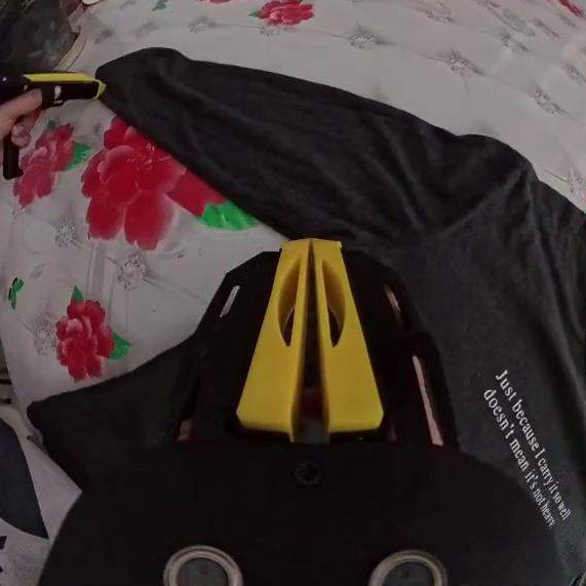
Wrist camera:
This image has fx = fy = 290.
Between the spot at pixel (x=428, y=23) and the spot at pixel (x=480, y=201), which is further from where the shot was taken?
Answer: The spot at pixel (x=428, y=23)
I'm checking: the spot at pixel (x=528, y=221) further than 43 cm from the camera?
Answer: Nope
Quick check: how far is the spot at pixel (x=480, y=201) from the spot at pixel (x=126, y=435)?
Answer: 38.8 cm
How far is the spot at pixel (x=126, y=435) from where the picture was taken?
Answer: 23.1 cm
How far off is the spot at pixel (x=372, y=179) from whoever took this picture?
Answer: 23.9 cm
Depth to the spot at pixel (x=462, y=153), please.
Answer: 22.7 cm
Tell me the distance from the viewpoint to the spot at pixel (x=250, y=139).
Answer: 26.1 cm
